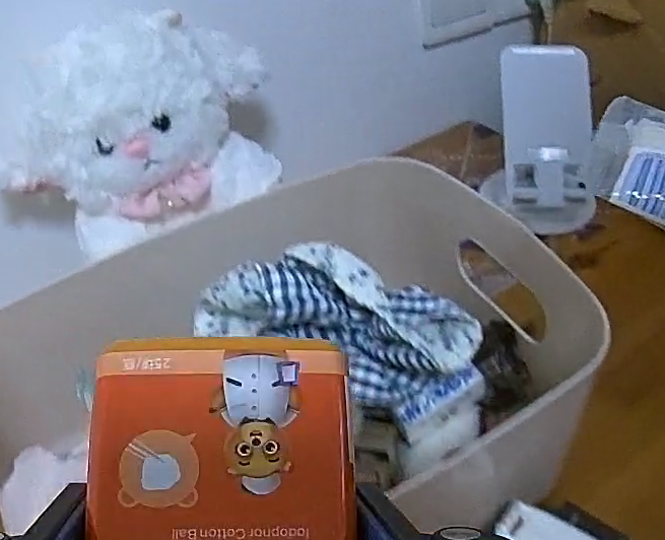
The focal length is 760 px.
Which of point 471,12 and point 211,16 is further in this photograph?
point 471,12

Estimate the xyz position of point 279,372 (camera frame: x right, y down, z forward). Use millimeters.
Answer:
(-9, 17, 126)

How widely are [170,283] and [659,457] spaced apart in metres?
0.309

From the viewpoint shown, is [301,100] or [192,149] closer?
[192,149]

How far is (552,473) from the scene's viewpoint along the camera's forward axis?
0.374 m

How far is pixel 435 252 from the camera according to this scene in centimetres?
46.8

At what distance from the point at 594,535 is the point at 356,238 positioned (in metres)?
0.230

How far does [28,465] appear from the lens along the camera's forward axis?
330 millimetres

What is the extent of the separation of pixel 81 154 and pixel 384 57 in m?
0.313

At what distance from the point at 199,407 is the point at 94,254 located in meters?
0.348

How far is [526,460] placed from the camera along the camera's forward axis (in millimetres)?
331

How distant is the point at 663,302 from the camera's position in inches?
20.33

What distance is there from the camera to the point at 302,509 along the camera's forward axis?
0.117 metres

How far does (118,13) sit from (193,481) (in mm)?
427

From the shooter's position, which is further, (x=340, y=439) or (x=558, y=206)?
(x=558, y=206)

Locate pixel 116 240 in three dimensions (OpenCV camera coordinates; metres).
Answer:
(-0.128, -0.019, 0.440)

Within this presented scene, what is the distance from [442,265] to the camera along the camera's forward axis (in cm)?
46.9

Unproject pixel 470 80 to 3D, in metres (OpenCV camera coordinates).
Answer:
(0.137, -0.183, 0.716)

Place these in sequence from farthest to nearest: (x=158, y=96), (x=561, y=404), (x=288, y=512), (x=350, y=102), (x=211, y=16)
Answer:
(x=350, y=102)
(x=211, y=16)
(x=158, y=96)
(x=561, y=404)
(x=288, y=512)

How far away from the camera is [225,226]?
1.418 ft

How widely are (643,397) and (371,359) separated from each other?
0.676 ft

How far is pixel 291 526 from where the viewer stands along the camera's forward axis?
0.115m

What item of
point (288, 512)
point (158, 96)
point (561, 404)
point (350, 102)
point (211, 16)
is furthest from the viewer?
point (350, 102)
